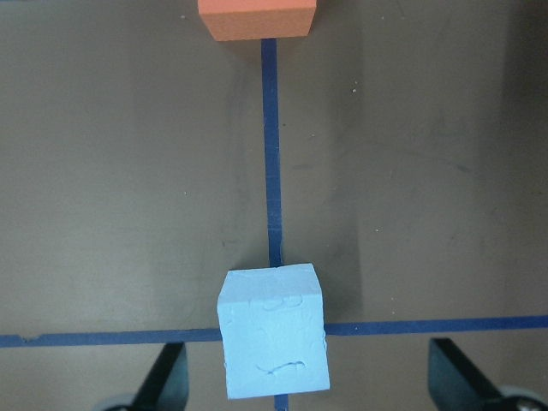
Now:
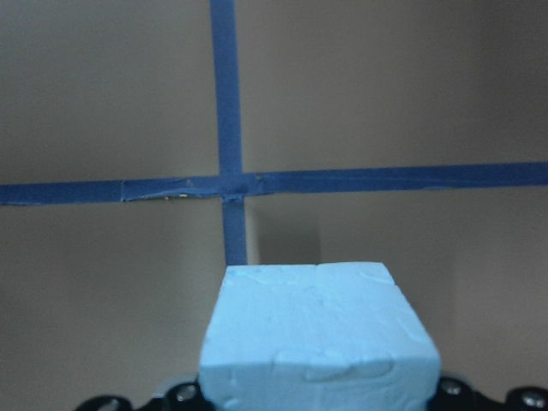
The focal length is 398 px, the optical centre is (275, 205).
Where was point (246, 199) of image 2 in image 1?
out of view
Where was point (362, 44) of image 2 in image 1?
out of view
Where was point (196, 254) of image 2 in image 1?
out of view
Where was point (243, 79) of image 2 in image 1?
out of view
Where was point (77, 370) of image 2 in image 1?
out of view
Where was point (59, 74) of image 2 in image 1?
out of view
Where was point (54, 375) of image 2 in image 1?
out of view
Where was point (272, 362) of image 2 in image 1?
moved
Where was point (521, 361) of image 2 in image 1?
[94, 123]
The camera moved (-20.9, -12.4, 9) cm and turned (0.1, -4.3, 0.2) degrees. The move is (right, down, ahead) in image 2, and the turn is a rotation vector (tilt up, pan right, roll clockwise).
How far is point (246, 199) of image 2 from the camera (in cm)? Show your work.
Match in image 1: out of view, so can't triangulate
Estimated depth ≈ 17.4 cm
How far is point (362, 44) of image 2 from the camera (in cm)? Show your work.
Match in image 1: out of view, so can't triangulate
Estimated depth ≈ 16.1 cm
